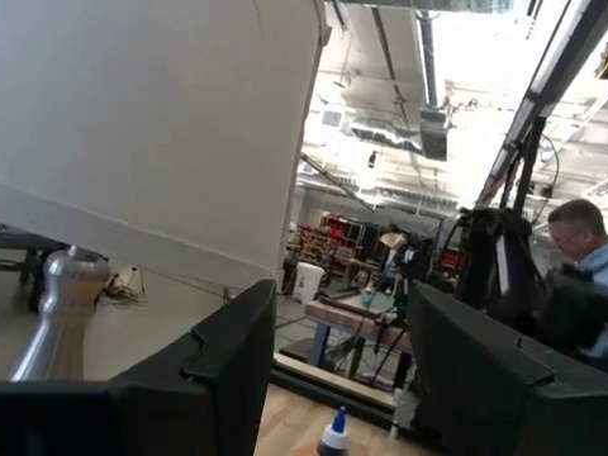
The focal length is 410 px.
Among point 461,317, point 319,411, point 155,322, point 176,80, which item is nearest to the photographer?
point 461,317

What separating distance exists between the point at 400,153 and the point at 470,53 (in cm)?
245.0

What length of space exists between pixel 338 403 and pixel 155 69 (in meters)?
0.716

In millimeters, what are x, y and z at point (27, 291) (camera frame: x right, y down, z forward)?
(-2535, 587, 3778)

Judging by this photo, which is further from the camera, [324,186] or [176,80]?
[324,186]

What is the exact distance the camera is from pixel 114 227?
184 millimetres

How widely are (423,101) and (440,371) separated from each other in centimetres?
441.9

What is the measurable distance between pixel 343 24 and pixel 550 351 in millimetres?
4125

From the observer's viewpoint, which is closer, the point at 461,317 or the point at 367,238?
the point at 461,317

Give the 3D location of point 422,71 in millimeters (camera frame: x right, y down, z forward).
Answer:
(1040, -1370, 3568)

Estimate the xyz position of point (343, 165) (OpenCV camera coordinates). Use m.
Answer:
(0.579, -0.899, 5.897)

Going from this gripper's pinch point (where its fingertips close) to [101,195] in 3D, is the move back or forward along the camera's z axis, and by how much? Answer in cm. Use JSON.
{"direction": "forward", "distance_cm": 7.4}

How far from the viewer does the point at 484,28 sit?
2.914 metres

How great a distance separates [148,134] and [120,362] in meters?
3.055

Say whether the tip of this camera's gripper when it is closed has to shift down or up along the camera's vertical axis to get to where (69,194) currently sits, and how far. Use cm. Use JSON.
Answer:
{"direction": "up", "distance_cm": 3.5}

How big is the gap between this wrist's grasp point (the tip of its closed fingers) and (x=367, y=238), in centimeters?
573.9

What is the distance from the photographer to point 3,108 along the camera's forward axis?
0.544 ft

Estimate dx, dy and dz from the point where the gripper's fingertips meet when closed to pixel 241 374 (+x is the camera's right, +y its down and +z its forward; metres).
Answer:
(-0.023, 0.005, -0.040)

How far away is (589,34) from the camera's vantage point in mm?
1934

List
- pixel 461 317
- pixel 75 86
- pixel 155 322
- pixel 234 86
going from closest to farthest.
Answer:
pixel 461 317, pixel 75 86, pixel 234 86, pixel 155 322

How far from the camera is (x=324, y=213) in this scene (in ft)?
19.640

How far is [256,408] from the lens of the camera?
0.083m

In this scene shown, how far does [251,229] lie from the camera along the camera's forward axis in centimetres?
25.3

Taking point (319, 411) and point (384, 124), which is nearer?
point (319, 411)

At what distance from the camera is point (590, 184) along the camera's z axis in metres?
4.479

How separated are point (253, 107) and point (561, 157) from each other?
5.156 metres

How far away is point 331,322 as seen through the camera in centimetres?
192.6
